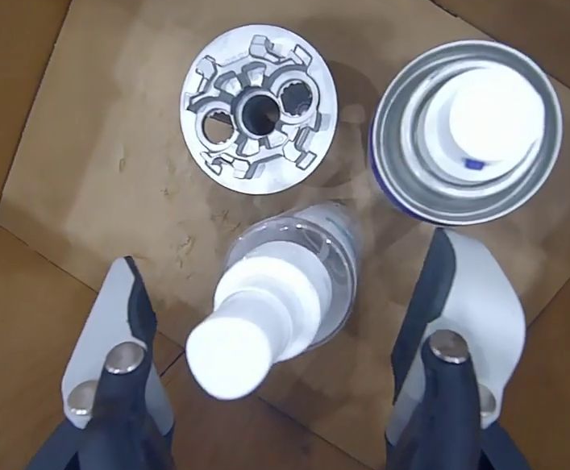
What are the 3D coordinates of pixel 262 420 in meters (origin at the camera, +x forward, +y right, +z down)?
(0.209, -0.013, 0.102)

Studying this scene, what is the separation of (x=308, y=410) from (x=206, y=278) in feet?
0.302

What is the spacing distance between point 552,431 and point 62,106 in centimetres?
27.2

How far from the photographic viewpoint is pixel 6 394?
0.154 meters

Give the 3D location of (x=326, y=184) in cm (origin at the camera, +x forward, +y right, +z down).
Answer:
(19.0, 1.9, -2.2)

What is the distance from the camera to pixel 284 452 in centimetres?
19.9

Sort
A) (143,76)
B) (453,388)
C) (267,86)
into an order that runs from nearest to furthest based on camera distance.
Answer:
(453,388) < (267,86) < (143,76)

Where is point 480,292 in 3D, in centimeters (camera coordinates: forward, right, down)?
(8.7, 4.4, 1.4)

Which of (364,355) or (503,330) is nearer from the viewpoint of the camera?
(503,330)

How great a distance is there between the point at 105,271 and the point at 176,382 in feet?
0.248

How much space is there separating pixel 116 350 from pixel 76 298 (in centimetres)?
15.2

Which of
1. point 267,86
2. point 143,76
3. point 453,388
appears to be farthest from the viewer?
point 143,76

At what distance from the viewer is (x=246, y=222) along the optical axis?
20.2 cm

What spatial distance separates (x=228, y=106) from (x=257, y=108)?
1.0 cm

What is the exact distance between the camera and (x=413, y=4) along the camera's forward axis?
16.7 centimetres

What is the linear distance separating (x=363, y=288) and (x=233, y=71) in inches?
4.70

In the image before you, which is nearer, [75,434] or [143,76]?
[75,434]

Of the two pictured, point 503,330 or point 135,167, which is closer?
point 503,330

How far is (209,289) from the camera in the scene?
0.701 feet

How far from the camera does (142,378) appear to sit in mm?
83

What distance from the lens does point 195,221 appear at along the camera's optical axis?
0.683 feet

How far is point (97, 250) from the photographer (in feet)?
0.730

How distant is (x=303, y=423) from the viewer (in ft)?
0.716
